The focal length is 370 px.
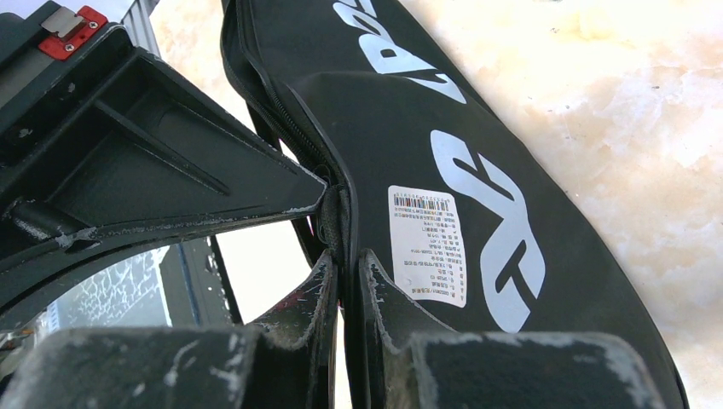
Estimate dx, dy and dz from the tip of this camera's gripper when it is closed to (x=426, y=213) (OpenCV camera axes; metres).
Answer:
(0.035, -0.017, 0.027)

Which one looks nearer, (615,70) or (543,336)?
(543,336)

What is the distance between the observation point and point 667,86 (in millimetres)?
252

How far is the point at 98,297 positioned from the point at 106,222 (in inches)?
25.77

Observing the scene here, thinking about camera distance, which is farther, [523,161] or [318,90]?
[523,161]

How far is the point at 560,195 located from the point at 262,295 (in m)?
0.333

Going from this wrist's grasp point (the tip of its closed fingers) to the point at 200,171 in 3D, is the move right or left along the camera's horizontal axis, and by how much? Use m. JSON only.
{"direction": "left", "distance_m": 0.053}

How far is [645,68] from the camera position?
10.20 inches

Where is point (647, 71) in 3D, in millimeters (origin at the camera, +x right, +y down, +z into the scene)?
(203, -96, 258)

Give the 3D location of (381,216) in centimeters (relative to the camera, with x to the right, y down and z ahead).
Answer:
(0.9, 0.4, 16.6)

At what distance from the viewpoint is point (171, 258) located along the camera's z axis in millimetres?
533

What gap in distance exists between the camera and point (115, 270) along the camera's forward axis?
24.24 inches

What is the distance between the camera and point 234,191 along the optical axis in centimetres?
13.5

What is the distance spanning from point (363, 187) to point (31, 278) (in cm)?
12.2

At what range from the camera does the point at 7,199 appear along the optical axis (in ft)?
0.336

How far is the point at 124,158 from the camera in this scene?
0.127 m

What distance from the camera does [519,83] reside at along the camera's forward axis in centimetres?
30.5

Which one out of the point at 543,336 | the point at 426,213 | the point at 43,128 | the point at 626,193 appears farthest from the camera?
the point at 626,193

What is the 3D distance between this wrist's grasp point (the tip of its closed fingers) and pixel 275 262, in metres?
0.301

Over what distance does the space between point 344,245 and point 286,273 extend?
0.980ft

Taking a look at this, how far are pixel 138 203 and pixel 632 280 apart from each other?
294 mm

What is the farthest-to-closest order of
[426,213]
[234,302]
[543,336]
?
[234,302] → [426,213] → [543,336]

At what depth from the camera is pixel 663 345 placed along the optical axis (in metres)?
0.231

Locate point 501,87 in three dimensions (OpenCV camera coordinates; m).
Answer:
(0.119, -0.102, 0.313)

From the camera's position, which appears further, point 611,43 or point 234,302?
point 234,302

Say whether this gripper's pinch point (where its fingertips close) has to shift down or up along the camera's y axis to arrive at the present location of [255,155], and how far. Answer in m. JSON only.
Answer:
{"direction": "up", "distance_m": 0.040}

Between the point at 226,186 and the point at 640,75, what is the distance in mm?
292
